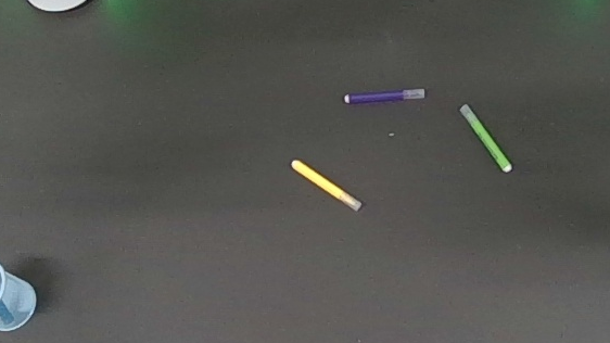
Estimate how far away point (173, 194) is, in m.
1.13
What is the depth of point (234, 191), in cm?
113.4
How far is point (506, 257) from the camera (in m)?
1.07
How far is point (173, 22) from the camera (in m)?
1.25
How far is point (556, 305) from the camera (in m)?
1.05
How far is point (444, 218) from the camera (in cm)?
110.3
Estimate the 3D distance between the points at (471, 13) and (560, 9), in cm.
15.3
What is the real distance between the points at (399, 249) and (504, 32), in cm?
43.1
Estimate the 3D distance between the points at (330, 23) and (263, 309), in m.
0.51
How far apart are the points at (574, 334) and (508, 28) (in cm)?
53.0
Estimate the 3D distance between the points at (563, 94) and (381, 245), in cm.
39.8
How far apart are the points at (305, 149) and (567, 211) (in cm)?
42.3
